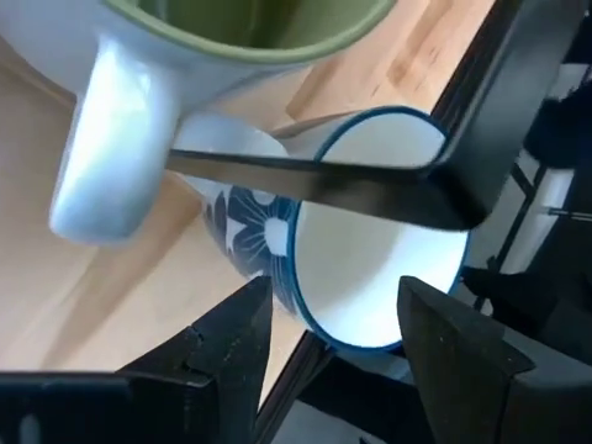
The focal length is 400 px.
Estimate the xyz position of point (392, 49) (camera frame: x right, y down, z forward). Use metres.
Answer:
(0.065, -0.114, 0.264)

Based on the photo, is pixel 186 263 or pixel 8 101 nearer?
pixel 8 101

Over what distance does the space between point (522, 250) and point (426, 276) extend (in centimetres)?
218.5

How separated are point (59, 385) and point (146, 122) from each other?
49 millimetres

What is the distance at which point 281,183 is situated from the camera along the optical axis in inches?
3.32

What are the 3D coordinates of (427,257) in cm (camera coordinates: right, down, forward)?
(5.2, 1.4, 15.5)

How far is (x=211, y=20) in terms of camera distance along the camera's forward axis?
0.160 meters

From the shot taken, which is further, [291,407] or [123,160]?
[291,407]

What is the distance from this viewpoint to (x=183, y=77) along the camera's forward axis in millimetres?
75

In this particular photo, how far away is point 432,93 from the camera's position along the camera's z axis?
290mm

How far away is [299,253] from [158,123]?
66mm

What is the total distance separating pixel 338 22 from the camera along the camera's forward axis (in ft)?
0.331

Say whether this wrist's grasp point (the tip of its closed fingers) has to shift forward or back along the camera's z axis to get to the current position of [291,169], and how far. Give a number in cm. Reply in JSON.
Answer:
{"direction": "back", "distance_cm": 3.3}

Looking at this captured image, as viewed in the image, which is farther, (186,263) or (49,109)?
(186,263)

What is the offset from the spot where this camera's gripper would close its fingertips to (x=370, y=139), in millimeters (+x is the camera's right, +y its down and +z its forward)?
(12, -47, 24)

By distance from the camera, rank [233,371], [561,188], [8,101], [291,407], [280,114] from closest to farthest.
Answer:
[233,371] < [8,101] < [280,114] < [291,407] < [561,188]

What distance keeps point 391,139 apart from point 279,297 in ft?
0.218

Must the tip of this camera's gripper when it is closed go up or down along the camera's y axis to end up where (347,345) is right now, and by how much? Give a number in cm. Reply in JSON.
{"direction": "down", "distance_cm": 2.3}

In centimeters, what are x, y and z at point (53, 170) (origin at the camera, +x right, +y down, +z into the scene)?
(-10.5, -2.2, 17.4)

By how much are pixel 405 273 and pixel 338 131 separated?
65 millimetres

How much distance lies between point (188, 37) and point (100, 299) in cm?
15.9

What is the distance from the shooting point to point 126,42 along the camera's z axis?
0.068m

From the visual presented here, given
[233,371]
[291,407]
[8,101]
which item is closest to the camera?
[233,371]

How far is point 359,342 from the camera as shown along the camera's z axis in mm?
141

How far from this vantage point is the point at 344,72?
246mm

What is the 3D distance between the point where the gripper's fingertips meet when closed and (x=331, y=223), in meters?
0.032

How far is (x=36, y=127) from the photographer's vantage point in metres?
0.168
